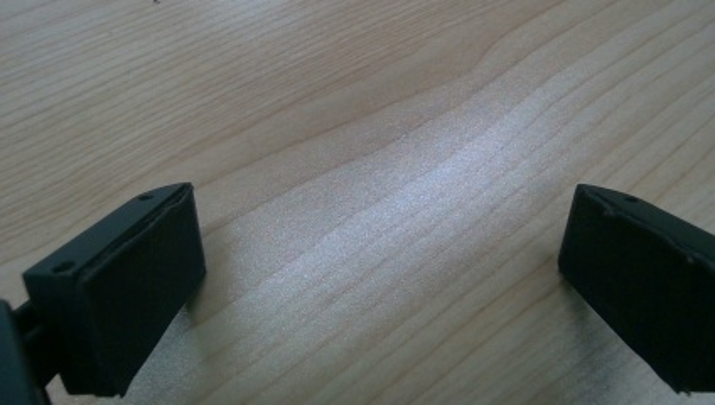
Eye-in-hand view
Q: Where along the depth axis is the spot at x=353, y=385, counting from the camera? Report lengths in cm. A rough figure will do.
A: I'd say 8 cm.
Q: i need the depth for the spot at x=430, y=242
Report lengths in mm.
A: About 97 mm.
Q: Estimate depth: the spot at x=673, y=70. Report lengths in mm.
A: It's roughly 122 mm from the lens.
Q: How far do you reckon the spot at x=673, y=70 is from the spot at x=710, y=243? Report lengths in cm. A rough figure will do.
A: approx 10 cm
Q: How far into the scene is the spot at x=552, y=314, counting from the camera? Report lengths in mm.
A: Roughly 90 mm from the viewpoint.
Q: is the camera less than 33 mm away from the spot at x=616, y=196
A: No.
